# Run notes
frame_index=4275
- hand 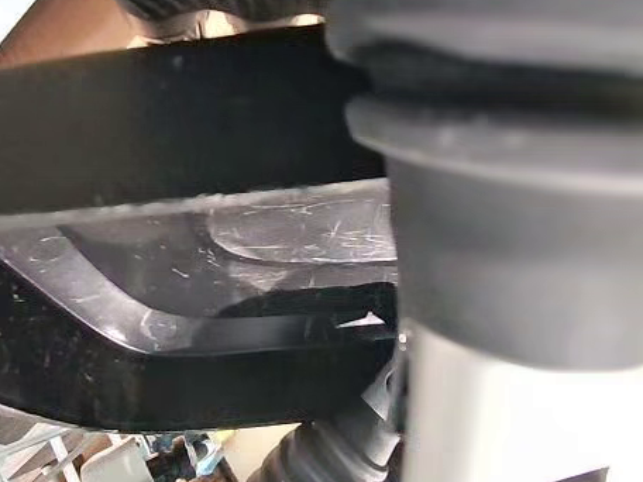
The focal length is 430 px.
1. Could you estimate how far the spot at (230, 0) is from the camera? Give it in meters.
The depth of the spot at (230, 0) is 0.073 meters.
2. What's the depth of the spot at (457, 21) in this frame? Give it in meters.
From the viewpoint of this photo, the spot at (457, 21) is 0.046 meters away.
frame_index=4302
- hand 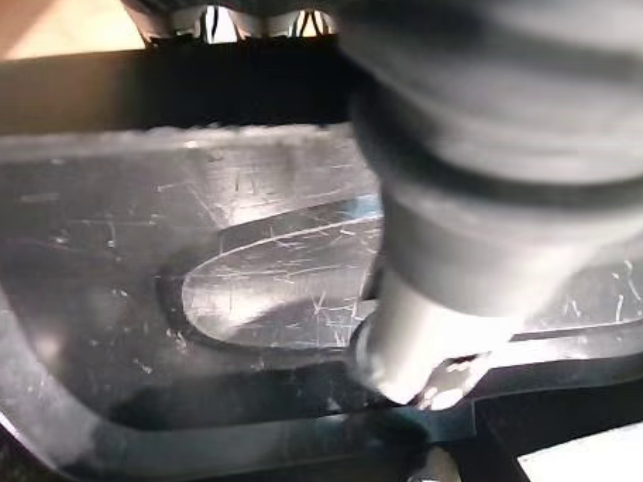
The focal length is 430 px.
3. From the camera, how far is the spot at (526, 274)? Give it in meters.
Seen from the camera, the spot at (526, 274) lies at a depth of 0.065 meters.
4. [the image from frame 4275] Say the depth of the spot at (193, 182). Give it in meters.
The camera's distance to the spot at (193, 182) comes out to 0.062 meters.
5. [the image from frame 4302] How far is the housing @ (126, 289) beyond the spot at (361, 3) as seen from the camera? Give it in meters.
Taking the spot at (361, 3) as the reference, the housing @ (126, 289) is farther away by 0.058 meters.
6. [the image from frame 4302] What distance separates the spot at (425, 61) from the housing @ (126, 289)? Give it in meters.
The Euclidean distance from the spot at (425, 61) to the housing @ (126, 289) measures 0.093 meters.
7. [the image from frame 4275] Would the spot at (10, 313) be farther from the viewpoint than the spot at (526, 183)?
yes
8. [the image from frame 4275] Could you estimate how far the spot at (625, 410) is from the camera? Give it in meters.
Along the camera's viewing axis, the spot at (625, 410) is 0.071 meters out.
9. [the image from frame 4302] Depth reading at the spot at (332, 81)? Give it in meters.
Measured from the camera, the spot at (332, 81) is 0.068 meters away.
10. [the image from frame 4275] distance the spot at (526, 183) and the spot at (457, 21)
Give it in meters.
The spot at (526, 183) and the spot at (457, 21) are 0.019 meters apart.
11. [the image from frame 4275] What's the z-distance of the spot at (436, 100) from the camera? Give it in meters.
The camera sees the spot at (436, 100) at a depth of 0.050 meters.
